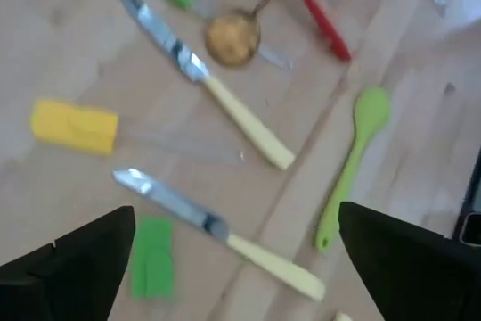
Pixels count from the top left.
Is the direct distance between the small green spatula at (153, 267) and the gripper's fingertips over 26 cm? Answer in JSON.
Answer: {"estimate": false}
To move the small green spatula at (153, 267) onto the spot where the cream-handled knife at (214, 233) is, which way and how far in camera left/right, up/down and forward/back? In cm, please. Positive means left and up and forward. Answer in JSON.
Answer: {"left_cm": -5, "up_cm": 2, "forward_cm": 2}
